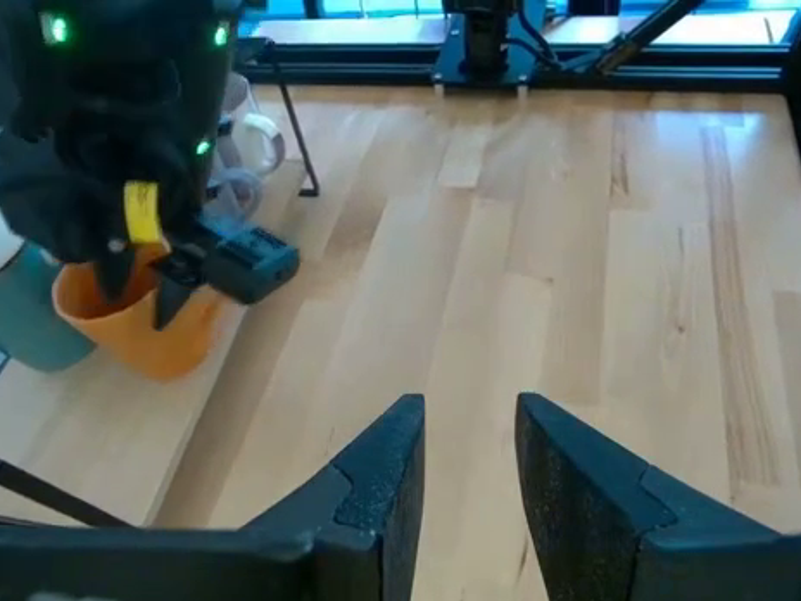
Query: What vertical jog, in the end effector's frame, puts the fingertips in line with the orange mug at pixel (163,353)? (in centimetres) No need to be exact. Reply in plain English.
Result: The TCP, moving up or down in the gripper's frame to center on the orange mug at pixel (163,353), needs to go 12 centimetres down.
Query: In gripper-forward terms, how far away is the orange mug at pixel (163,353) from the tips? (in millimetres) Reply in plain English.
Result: Moving straight along its axis, the tool tip reaches the level of the orange mug at pixel (163,353) after 296 millimetres.
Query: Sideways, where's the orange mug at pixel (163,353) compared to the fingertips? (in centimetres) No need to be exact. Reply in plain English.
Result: The side offset from the fingertips to the orange mug at pixel (163,353) works out to 21 centimetres left.
